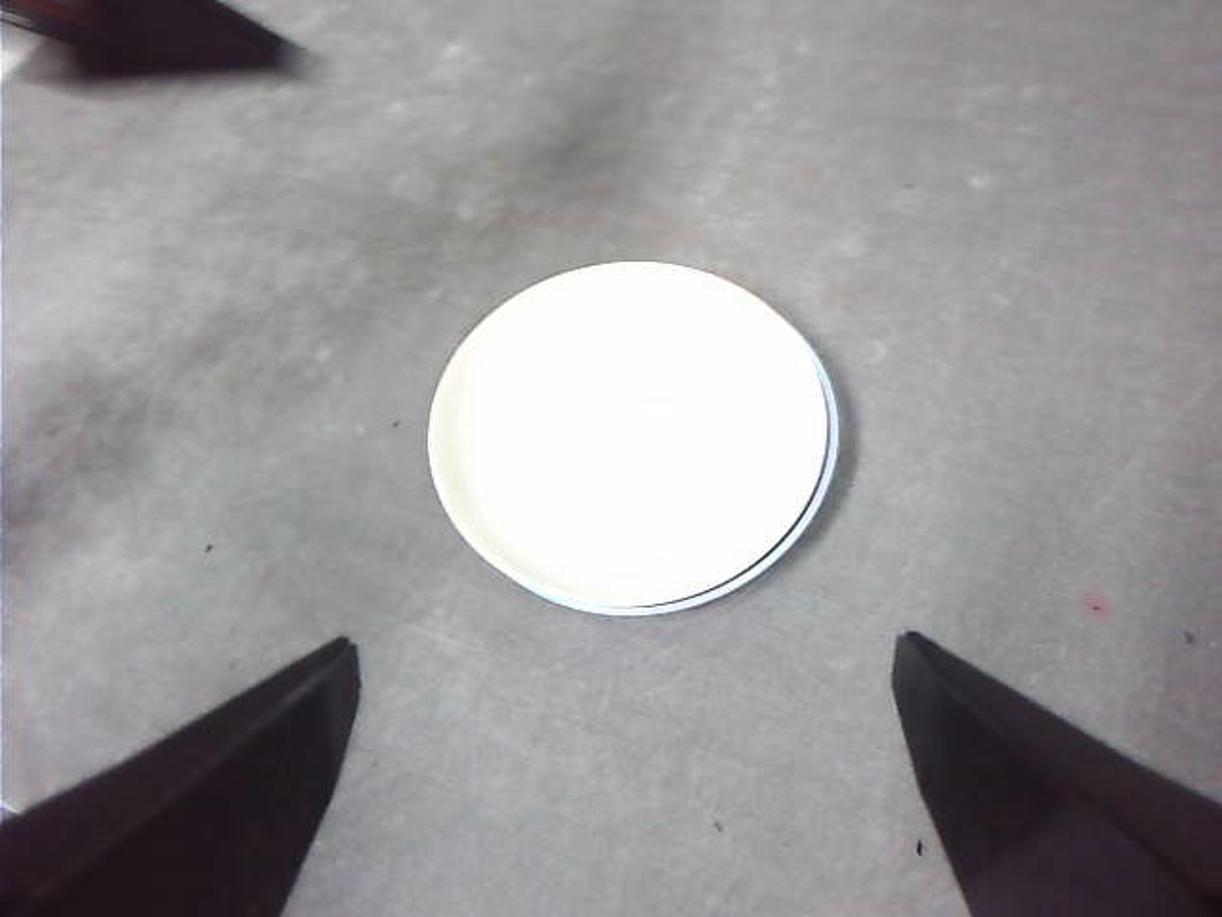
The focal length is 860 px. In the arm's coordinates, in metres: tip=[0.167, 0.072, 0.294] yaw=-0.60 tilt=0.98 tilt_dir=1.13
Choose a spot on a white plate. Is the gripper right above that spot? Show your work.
White plate: at (634, 419)
Going straight down, the gripper lands at: (779, 906)
Gap right in the image ≈ -0.056 m
Gap up in the image ≈ 0.237 m
Image right, in the arm's axes = (cos(yaw), sin(yaw)) = (cos(-0.60), sin(-0.60)) = (0.825, -0.565)
Image up, in the arm's axes = (-sin(yaw), cos(yaw)) = (0.565, 0.825)
Move = gap right × image right + gap up × image up = -0.056 × (0.825, -0.565) + 0.237 × (0.565, 0.825) = (0.088, 0.227) m
Target = tip + move = (0.167, 0.072) + (0.088, 0.227) = (0.255, 0.299) m
Distance to move = √(0.088² + 0.227²) = 0.243 m
Lined up (within 0.02 m)? 0.243 ≥ 0.02, so no
